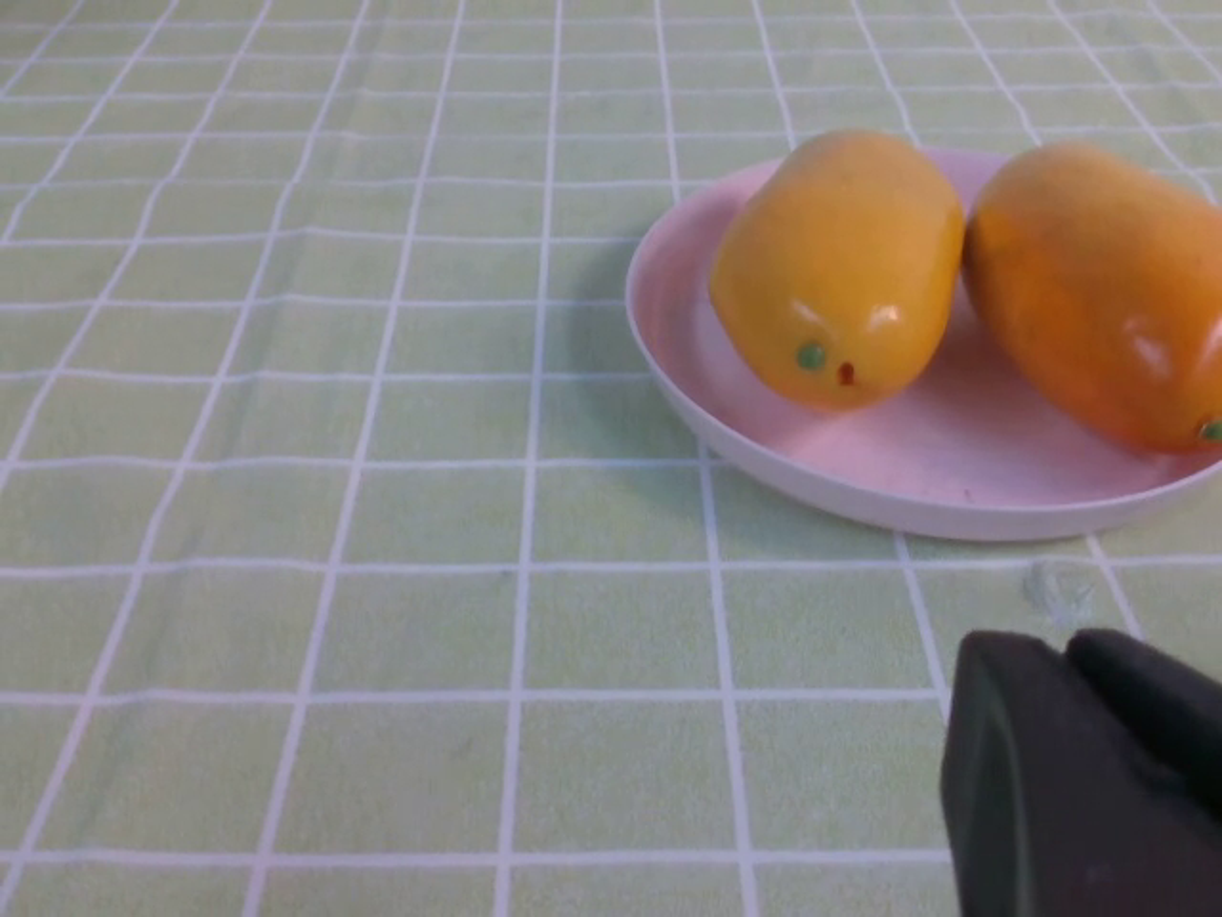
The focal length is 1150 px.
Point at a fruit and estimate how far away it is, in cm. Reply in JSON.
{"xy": [833, 276], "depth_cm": 29.0}
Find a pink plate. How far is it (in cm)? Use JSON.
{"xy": [965, 457], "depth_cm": 32.0}
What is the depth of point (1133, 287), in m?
0.290
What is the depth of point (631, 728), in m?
0.257
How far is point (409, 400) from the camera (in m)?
0.346
